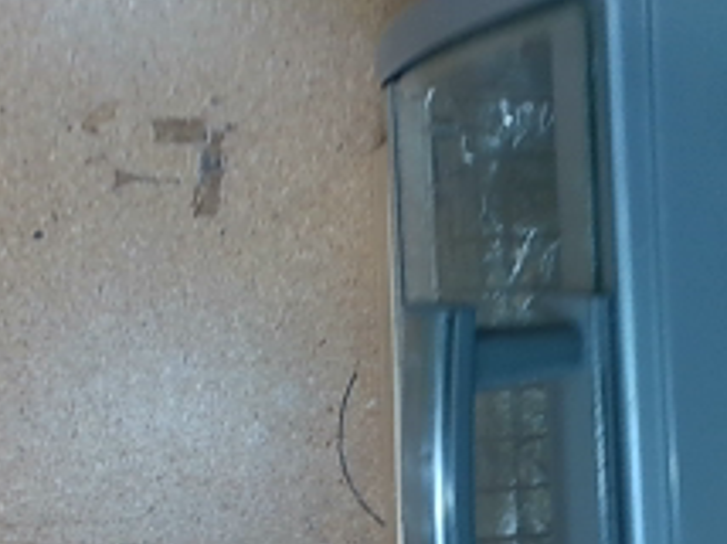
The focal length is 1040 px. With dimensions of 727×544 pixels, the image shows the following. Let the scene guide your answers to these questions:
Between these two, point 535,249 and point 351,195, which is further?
point 351,195

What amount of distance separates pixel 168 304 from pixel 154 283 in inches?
0.43

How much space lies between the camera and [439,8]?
12.77 inches

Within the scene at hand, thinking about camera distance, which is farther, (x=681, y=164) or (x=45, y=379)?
(x=45, y=379)

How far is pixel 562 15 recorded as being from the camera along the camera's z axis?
26.0 cm

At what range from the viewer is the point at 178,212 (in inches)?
19.00

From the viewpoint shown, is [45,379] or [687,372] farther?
[45,379]

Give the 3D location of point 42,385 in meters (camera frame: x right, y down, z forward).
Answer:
(-0.143, 0.051, 0.481)

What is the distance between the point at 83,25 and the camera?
475 millimetres

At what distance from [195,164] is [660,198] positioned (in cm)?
27.8

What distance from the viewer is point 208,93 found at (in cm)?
48.1

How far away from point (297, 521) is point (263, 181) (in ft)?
0.527

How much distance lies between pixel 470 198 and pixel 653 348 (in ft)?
0.549

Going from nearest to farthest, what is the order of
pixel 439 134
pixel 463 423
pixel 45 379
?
pixel 463 423 < pixel 439 134 < pixel 45 379

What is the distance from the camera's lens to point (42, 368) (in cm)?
48.0

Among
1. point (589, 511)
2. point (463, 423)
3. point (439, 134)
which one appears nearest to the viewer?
point (463, 423)

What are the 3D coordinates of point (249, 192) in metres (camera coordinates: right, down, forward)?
(-0.052, -0.036, 0.485)

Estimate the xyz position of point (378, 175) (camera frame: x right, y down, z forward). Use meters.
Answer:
(0.007, -0.045, 0.489)

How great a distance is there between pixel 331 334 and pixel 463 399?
26.0cm

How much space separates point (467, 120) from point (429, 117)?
0.020 meters

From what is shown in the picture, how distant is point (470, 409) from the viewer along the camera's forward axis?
23.5cm

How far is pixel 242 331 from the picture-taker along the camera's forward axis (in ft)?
1.599

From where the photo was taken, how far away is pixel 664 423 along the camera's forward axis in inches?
9.94
